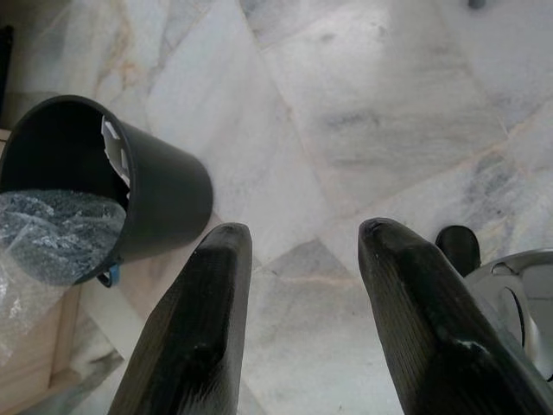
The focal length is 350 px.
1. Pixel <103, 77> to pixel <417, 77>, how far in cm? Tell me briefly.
The Euclidean distance from pixel <103, 77> to pixel <417, 77> measures 72 centimetres.
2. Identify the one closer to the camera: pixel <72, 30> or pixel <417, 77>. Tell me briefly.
Of pixel <72, 30> and pixel <417, 77>, the camera is closer to pixel <417, 77>.
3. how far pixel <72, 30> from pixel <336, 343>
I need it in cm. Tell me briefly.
Going straight from pixel <72, 30> to pixel <336, 343> covers 98 centimetres.
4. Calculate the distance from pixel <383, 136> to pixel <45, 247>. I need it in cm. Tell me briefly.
distance from pixel <383, 136> to pixel <45, 247> is roughly 59 centimetres
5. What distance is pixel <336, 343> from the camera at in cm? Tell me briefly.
The depth of pixel <336, 343> is 66 centimetres.
